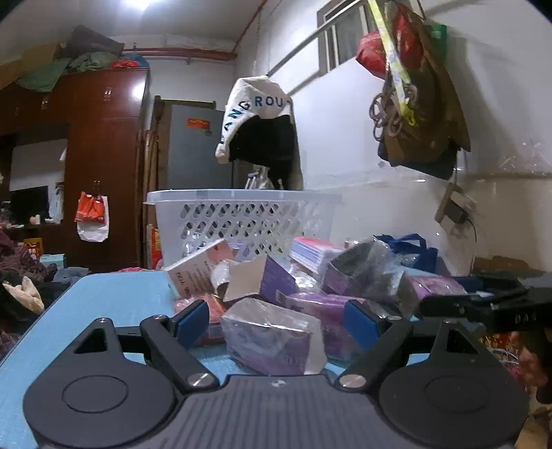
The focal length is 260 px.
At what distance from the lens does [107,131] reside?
74.93 inches

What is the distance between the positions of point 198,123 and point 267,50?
1.137m

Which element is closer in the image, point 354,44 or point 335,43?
point 354,44

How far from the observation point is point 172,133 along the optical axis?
2.461 metres

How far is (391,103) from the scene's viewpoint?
0.612 m

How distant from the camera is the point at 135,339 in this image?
8.1 cm

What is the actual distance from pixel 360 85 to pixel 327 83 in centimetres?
29.0

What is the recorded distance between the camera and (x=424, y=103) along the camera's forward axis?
508 mm

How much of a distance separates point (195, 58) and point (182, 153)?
1.413 meters

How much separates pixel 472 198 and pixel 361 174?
53.0cm

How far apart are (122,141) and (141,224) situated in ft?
2.868

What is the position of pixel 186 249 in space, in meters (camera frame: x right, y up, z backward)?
(-0.115, -0.005, -0.319)

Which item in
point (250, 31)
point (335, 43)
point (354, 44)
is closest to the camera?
point (354, 44)

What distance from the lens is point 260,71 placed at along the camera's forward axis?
2.023m

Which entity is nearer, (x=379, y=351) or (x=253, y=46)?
(x=379, y=351)

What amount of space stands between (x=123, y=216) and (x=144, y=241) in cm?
37.6

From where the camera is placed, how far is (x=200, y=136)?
2604 millimetres

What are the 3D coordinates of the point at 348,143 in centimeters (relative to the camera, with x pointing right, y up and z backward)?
(34.6, 48.3, -111.6)

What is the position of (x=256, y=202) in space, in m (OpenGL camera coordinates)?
(-0.024, 0.055, -0.328)

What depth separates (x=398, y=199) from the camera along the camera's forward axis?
88.0cm

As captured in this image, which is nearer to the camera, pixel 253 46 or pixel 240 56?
pixel 253 46

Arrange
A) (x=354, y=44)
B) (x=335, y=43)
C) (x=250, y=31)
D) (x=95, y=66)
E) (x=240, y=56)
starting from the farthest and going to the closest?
(x=240, y=56) → (x=250, y=31) → (x=95, y=66) → (x=335, y=43) → (x=354, y=44)

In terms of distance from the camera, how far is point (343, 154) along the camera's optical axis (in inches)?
45.53
